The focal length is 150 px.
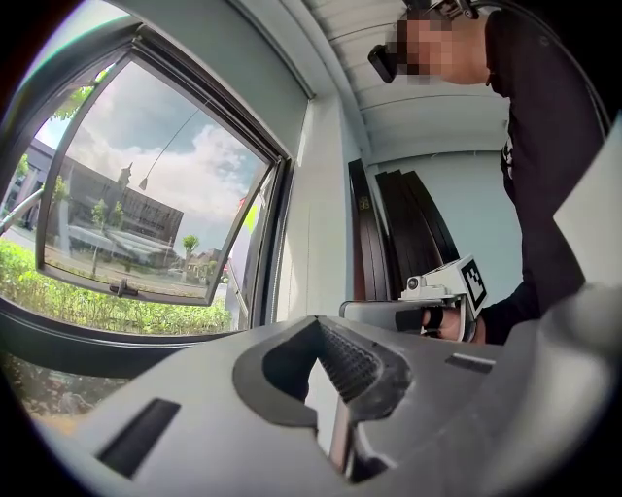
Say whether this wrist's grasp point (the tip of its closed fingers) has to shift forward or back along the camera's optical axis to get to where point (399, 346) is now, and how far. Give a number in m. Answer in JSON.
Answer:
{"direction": "back", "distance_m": 0.054}

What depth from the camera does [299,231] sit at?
0.528m

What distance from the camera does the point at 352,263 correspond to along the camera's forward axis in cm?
43.2

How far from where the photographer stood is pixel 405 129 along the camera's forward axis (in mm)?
1112

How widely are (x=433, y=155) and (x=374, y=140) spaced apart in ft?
2.398

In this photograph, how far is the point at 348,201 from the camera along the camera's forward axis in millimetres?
482

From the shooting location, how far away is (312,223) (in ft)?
1.665

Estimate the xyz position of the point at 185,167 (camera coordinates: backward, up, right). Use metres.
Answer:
(-0.405, 0.301, -0.478)

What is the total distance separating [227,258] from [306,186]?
1.578 ft

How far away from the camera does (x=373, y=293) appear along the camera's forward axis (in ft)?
1.326

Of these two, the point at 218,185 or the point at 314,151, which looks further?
the point at 314,151

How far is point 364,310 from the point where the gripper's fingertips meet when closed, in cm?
4.7

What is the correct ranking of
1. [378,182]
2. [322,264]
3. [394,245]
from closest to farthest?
[322,264], [394,245], [378,182]

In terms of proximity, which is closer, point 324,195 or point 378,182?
point 324,195

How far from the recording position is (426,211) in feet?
1.558

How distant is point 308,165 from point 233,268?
572 mm

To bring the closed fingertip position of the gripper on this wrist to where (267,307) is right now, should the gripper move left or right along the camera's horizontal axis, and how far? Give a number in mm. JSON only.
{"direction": "left", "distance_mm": 161}

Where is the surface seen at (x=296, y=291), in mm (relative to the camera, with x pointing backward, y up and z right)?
(-462, -144, -51)

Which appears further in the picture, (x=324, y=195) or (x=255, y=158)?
(x=255, y=158)

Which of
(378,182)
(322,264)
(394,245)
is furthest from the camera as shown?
(378,182)

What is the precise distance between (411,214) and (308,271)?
451 millimetres

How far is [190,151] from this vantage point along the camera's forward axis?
40.1 centimetres

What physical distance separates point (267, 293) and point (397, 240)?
510mm

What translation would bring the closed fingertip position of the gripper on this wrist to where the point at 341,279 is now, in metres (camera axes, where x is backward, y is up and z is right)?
(-0.289, -0.035, 0.073)

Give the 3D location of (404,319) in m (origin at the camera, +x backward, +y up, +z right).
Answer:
(-0.116, -0.068, 0.086)

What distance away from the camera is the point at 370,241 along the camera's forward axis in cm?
45.0

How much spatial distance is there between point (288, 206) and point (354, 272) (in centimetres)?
37.2
